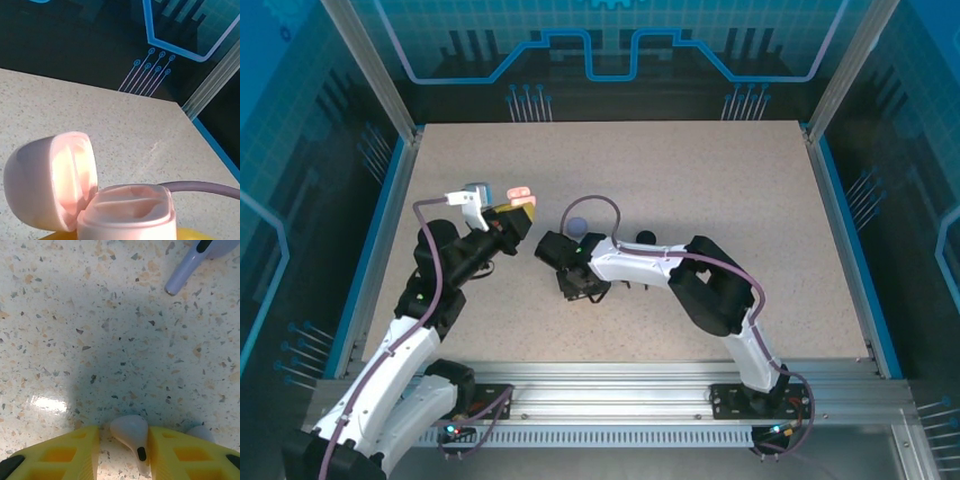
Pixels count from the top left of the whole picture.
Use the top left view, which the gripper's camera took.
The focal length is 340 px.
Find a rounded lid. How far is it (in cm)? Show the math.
Pixel: (51, 178)
Endpoints: (43, 139), (59, 230)
Span in the image = sqrt((59 - 43)**2 + (230 - 139)**2) = 92 px
Actual span ~ 2.0 cm
Distance = focal length * actual span / span in the image = 340 * 2.0 / 92 = 7.4 cm
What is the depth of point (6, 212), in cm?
40.9
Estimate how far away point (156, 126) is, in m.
0.801
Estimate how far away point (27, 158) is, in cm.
7.5
